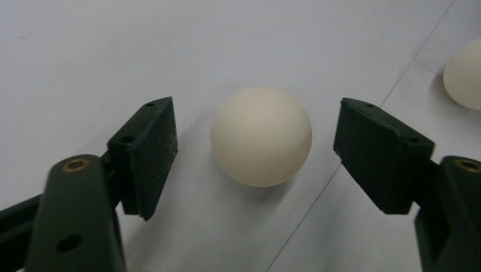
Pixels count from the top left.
> For my lab report, what is the width of the white ball at <261, 136>? A rough figure will do. Tell me briefly.
Around 4 cm, I'd say.
> camera to the white ball at <261, 136> distance pls
A rough figure will do. Answer in a sentence.
It's roughly 8 cm from the lens.
